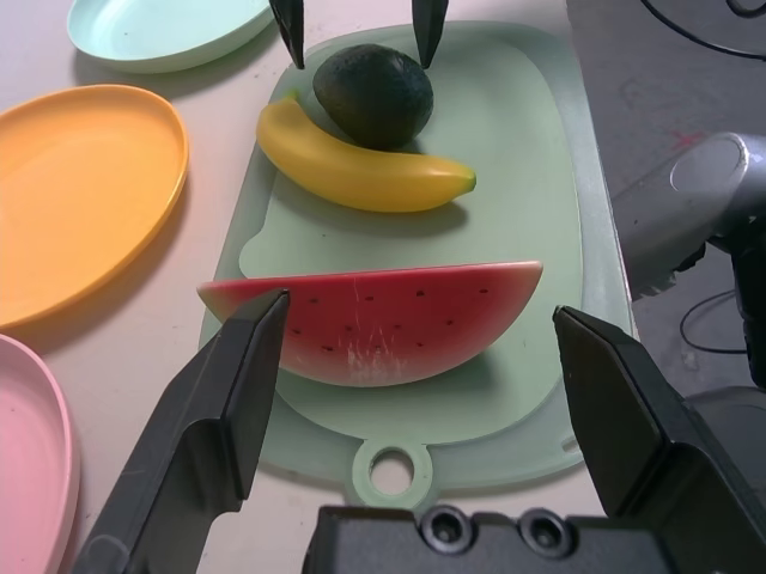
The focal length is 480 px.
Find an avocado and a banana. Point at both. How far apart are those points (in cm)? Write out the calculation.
Avocado: at (374, 90), depth ≈ 24.3 cm
Banana: at (360, 178), depth ≈ 24.2 cm
Offset in the image plane ≈ 4.6 cm
Depth offset = 24.3 − 24.2 = 0.1 cm
Total distance = √(offset in the image plane² + depth offset²) = √(4.6² + 0.1²) = 4.6 cm
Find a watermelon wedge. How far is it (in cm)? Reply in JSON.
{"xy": [402, 325], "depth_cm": 16.9}
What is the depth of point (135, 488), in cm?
6.6
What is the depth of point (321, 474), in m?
0.185
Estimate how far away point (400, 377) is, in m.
0.186
